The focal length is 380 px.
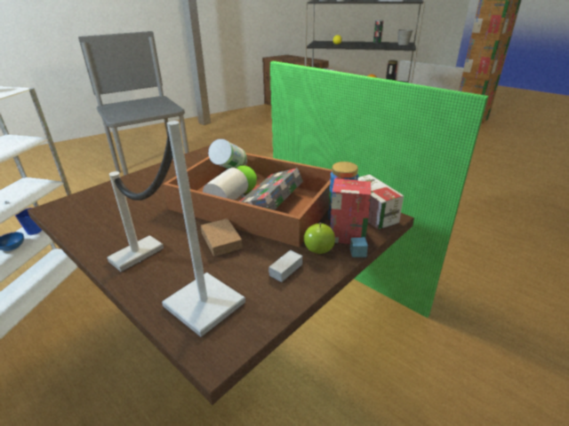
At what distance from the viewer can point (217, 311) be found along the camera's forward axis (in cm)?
66.8

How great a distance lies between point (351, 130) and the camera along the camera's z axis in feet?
4.39

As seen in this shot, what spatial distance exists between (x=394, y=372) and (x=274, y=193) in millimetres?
769

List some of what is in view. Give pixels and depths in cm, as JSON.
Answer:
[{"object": "bottle", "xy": [227, 154], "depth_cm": 98.3}, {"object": "box", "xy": [274, 189], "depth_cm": 92.1}]

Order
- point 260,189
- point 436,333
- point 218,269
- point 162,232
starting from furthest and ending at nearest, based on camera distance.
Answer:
point 436,333 > point 260,189 > point 162,232 > point 218,269

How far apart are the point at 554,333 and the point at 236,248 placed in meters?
1.27

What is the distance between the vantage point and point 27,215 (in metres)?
1.61

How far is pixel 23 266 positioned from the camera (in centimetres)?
174.1

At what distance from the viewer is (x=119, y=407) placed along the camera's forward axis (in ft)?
3.80

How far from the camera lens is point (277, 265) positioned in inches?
29.87

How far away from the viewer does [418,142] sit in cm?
118.5

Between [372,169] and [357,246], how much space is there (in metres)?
0.61

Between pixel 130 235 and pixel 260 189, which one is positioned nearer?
pixel 130 235

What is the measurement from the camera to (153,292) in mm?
732

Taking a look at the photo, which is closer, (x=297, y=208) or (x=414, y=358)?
(x=297, y=208)

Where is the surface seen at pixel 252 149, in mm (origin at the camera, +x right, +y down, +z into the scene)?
(-242, -488, 2900)

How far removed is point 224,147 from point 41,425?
986 mm

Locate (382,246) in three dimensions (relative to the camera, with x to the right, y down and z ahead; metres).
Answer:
(0.222, 0.075, 0.855)
